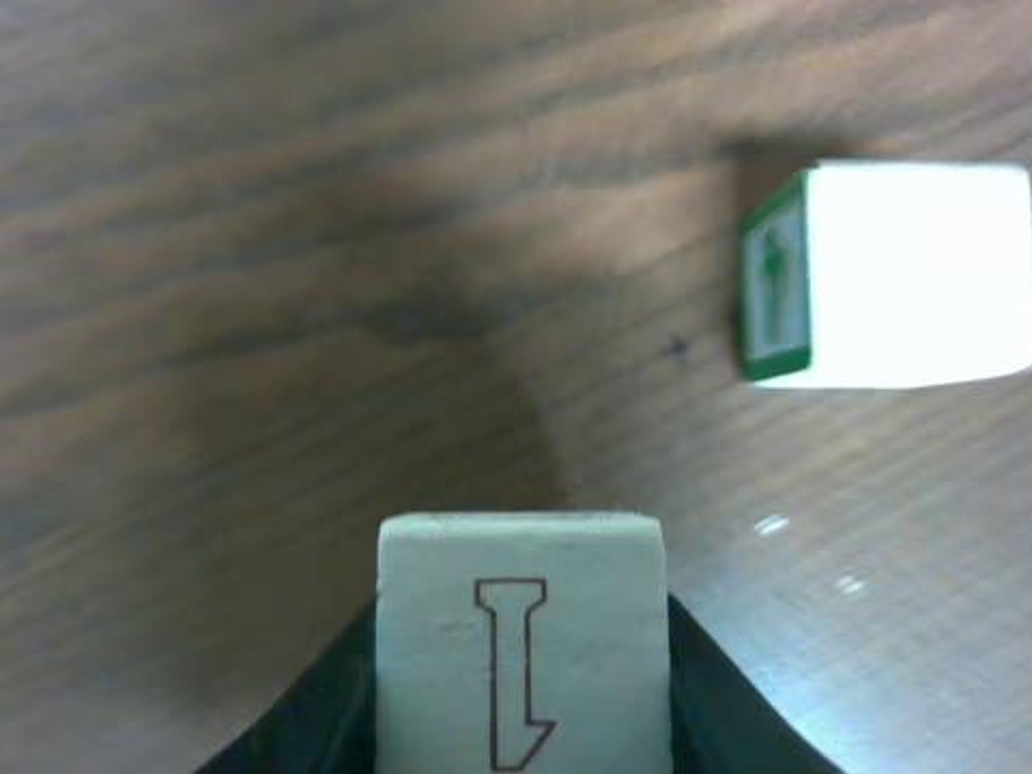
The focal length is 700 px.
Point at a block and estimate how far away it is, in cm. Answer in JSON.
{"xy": [521, 609], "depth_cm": 7.6}
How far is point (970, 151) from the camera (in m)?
0.133
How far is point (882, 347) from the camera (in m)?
0.098
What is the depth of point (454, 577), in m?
0.076
